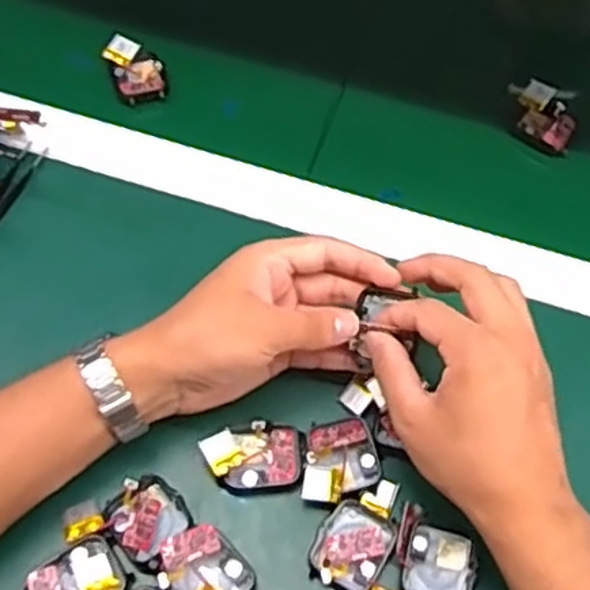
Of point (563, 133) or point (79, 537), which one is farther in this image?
point (563, 133)

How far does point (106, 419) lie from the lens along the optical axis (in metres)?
0.410

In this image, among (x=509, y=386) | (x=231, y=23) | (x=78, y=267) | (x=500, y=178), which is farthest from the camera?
(x=231, y=23)

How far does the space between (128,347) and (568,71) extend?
94.1 centimetres

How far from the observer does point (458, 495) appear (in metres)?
0.382

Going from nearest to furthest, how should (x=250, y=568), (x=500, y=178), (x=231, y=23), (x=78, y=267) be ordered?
(x=250, y=568), (x=78, y=267), (x=500, y=178), (x=231, y=23)

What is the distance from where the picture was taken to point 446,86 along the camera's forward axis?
1.266 metres

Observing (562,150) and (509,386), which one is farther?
(562,150)

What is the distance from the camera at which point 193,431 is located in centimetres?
45.5

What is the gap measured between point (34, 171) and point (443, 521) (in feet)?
1.120

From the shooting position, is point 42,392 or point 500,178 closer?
point 42,392

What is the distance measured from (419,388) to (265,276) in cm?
10.1

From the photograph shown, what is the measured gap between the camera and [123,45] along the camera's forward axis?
591 mm

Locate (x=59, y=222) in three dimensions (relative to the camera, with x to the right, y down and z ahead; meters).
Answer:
(-0.155, -0.048, 0.539)

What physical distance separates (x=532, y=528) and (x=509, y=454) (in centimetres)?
3.4

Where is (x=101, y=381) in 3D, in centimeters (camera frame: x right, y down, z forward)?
(-9.6, 4.3, 40.6)

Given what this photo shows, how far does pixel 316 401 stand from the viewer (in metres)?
0.467

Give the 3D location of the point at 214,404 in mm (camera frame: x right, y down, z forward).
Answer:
(-44, 60, 444)

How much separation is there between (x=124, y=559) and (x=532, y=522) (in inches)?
8.11

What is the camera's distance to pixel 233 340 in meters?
0.405

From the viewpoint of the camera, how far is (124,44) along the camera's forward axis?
0.592 meters

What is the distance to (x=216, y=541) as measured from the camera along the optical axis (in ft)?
1.373

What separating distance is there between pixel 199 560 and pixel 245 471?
53 mm
